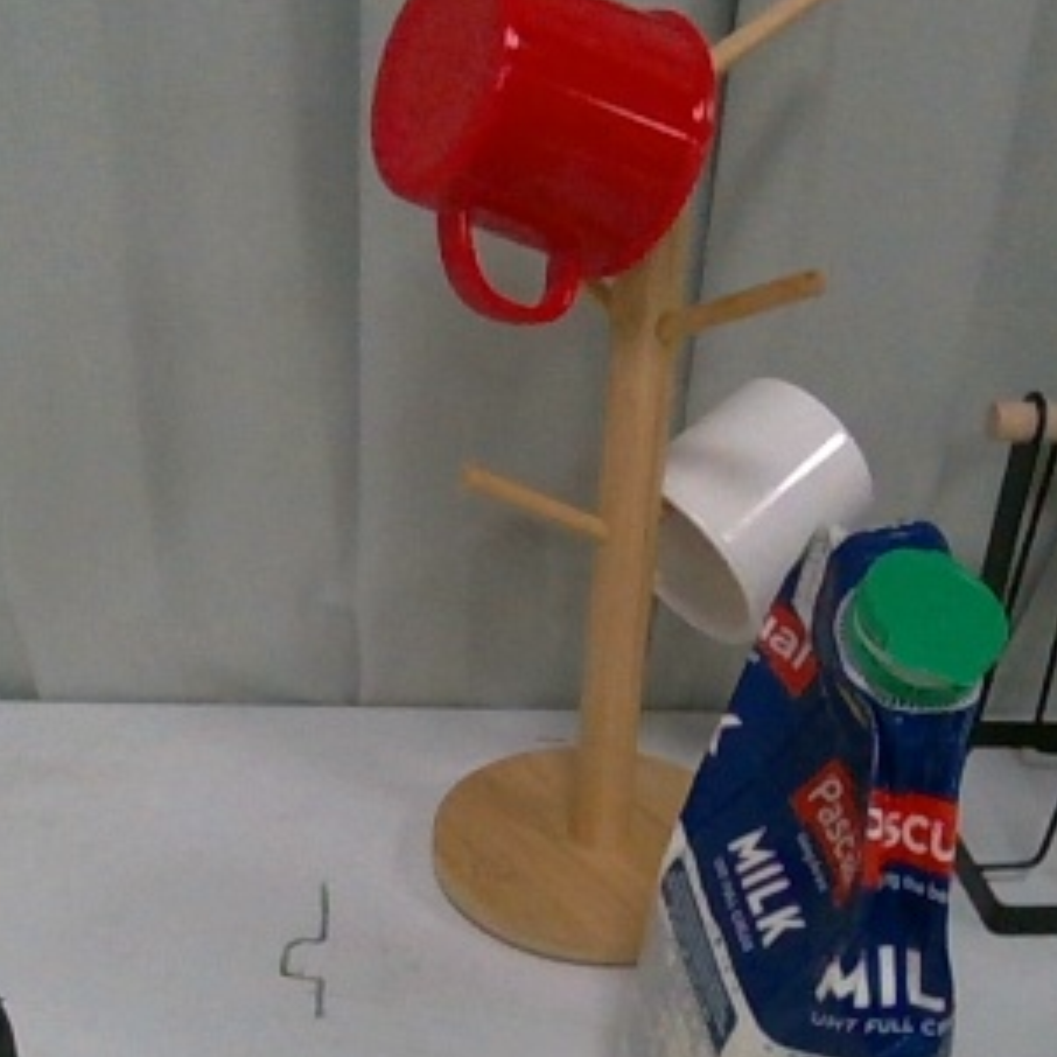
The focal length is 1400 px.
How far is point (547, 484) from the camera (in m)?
0.555
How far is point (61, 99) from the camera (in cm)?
46.3
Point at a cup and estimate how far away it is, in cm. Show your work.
Position in the image: (540, 103)
Edges: (376, 89), (685, 202)
Span in pixels = sqrt((685 - 376)**2 + (202 - 89)**2) = 329 px
Real span ~ 9.0 cm
Distance = focal length * real span / span in pixels = 1400 * 9.0 / 329 = 38.3 cm
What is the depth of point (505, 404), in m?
0.532
